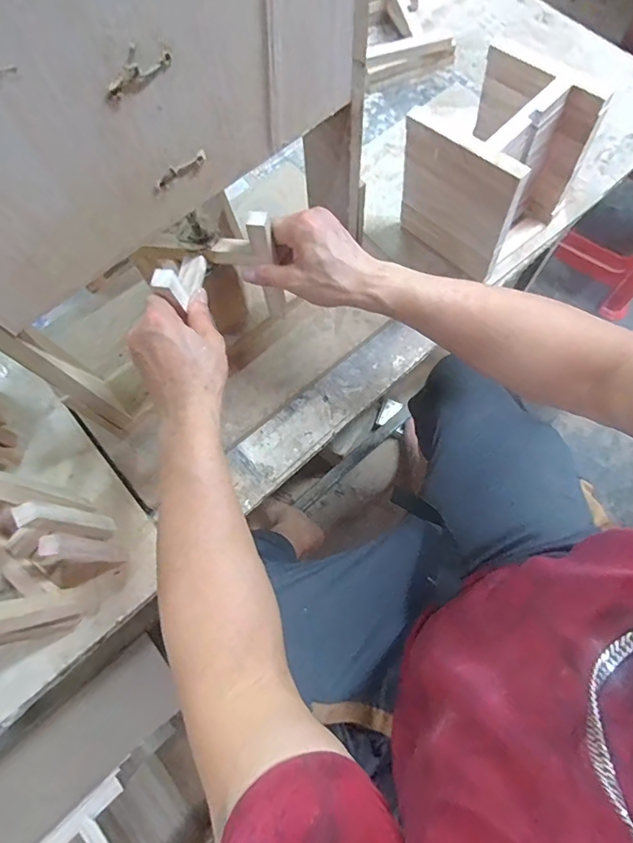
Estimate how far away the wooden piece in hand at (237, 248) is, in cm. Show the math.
Edge pixels: (204, 255), (274, 255)
Actual span ≈ 7.0 cm
Apparent span = 274 − 204 = 70 px
Focal length ≈ 460 px
Distance = focal length × actual span / apparent span = 460 × 7.0 / 70 = 46.0 cm
